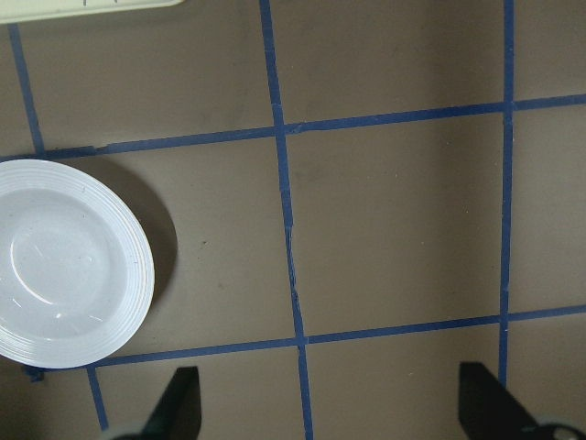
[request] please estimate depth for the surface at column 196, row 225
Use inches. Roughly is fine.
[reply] 18
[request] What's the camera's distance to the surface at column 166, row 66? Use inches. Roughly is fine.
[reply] 16
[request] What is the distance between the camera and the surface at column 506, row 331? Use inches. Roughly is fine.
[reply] 20
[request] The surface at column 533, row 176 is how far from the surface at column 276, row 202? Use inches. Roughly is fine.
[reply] 11
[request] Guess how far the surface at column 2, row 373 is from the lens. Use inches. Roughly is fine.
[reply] 19
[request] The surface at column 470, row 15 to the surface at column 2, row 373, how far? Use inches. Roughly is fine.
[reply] 25
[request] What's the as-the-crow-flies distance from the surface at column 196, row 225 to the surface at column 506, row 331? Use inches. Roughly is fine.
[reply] 15
